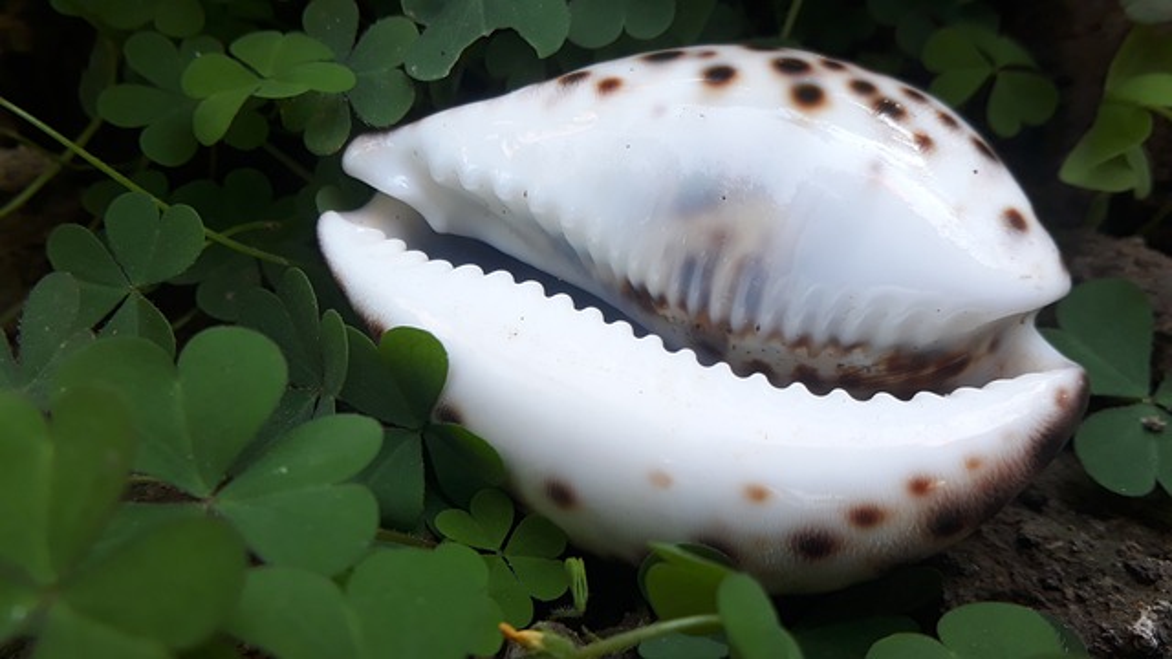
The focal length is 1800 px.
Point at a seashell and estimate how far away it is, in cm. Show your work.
Pixel: (737, 304)
Edge pixels: (325, 216), (1083, 403)
Apparent size = √((1083 - 325)² + (403 - 216)²) = 781 px
True size ≈ 8.8 cm
Distance from the camera = focal length × true size / apparent size = 1800 × 8.8 / 781 = 20.3 cm
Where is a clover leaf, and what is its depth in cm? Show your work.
Pixel: (189, 399)
Edge pixels: (57, 378), (271, 410)
Apparent size = √((271 - 57)² + (410 - 378)²) = 216 px
True size ≈ 2.0 cm
Distance from the camera = focal length × true size / apparent size = 1800 × 2.0 / 216 = 16.7 cm
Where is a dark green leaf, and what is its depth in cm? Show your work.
Pixel: (85, 469)
Edge pixels: (63, 572), (99, 390)
Apparent size = √((99 - 63)² + (572 - 390)²) = 186 px
True size ≈ 1.6 cm
Distance from the camera = focal length × true size / apparent size = 1800 × 1.6 / 186 = 15.5 cm
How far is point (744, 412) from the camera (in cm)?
19.0
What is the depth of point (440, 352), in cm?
19.2
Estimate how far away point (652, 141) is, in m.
0.207
